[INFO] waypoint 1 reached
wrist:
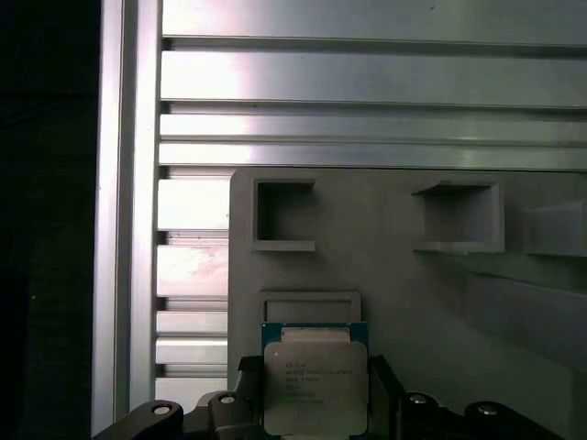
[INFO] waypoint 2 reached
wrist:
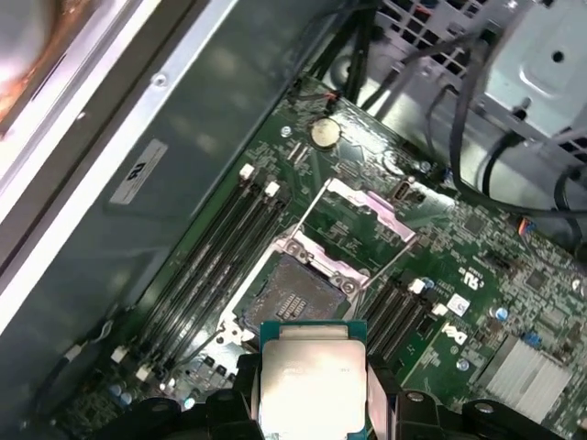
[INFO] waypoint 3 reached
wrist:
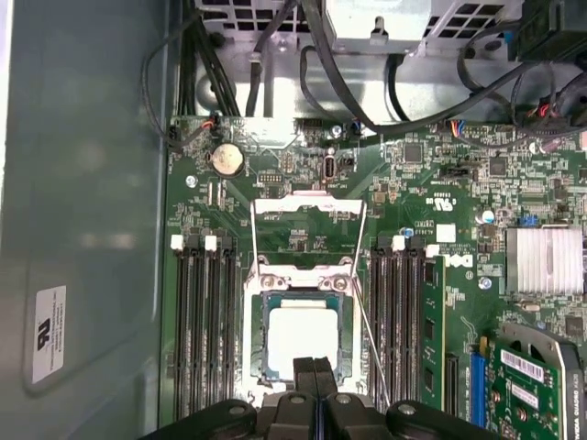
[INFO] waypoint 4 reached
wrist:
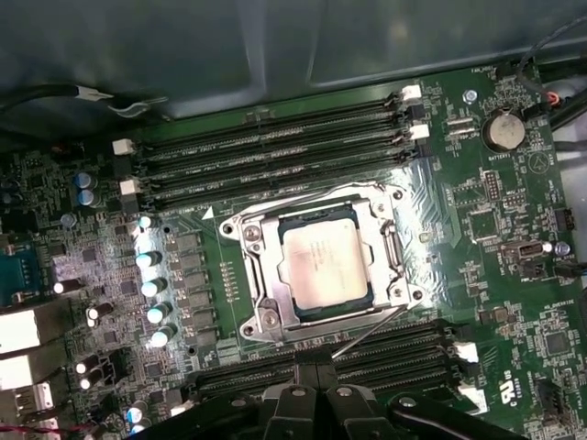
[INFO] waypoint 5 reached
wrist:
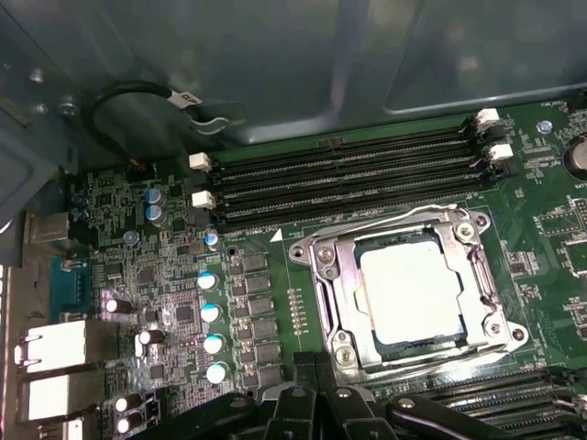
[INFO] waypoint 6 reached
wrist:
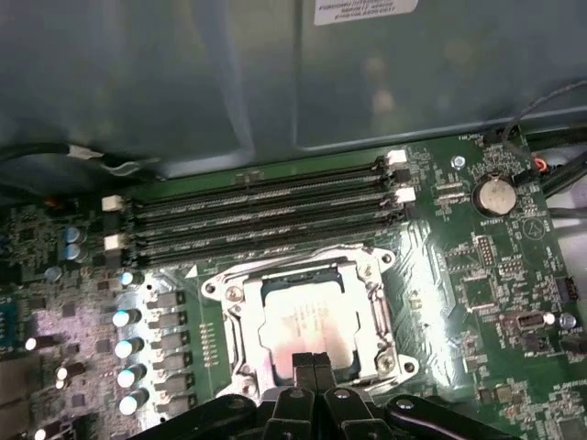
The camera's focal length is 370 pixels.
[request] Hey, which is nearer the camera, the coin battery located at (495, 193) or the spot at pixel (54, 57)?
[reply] the spot at pixel (54, 57)
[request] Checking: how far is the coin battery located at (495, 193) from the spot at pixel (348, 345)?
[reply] about 4.5 inches
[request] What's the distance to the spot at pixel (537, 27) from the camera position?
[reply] about 4.9 inches
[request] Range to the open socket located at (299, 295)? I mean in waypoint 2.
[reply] about 9.9 inches
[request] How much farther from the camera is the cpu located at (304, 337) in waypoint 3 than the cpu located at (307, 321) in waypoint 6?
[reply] 1.8 inches
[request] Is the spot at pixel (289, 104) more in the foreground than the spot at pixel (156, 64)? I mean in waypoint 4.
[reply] no
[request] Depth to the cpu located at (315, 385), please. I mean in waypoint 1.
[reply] about 5.7 inches
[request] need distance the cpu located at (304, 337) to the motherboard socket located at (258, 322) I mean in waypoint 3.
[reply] about 1.2 inches
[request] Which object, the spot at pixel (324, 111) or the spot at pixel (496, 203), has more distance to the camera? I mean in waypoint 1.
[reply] the spot at pixel (324, 111)
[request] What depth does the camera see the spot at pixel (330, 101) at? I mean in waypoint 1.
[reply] about 8.8 inches
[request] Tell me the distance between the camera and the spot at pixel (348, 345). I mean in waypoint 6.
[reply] about 7.1 inches
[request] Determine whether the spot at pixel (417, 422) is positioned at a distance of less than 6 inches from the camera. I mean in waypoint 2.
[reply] yes
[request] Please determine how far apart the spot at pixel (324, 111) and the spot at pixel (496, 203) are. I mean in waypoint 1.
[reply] about 4.4 inches
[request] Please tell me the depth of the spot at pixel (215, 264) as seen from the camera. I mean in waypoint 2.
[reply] about 9.9 inches
